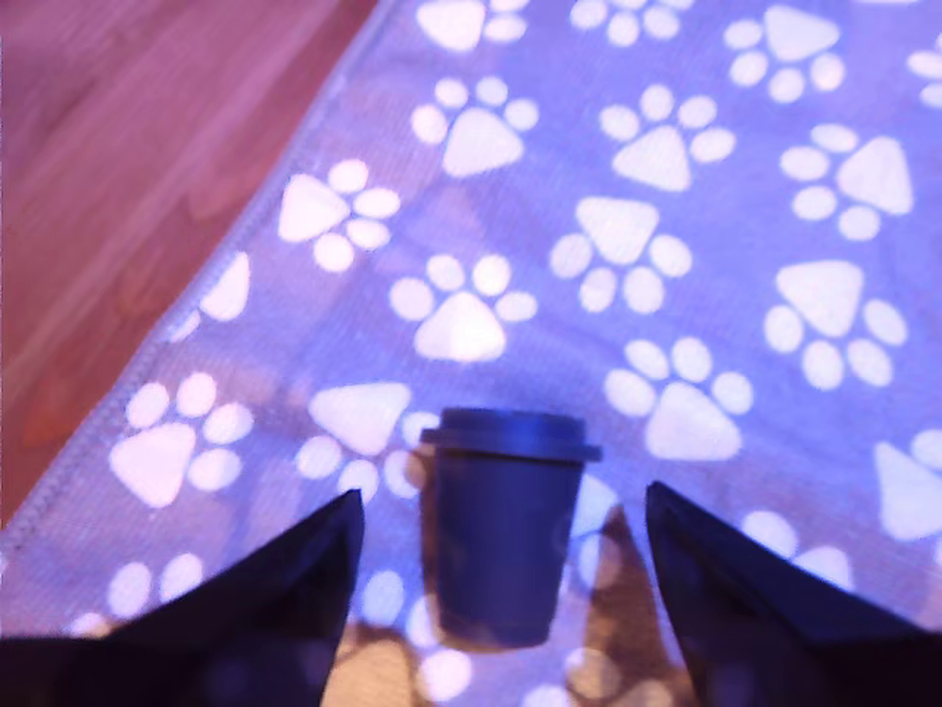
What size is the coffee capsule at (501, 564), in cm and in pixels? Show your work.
Physical size ≈ 4.3 cm
Edge pixels: (494, 649), (514, 411)
Size in pixels = √((514 - 494)² + (649 - 411)²) = 239 px
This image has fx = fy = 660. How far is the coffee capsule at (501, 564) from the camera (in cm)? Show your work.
Distance = focal length × physical size / size in pixels = 660 × 4.3 / 239 = 11.9 cm
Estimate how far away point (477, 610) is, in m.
0.121
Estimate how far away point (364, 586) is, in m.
0.141
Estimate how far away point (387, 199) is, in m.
0.171
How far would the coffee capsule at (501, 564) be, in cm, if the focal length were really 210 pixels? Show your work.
Distance = focal length × physical size / size in pixels = 210 × 4.3 / 239 = 3.8 cm
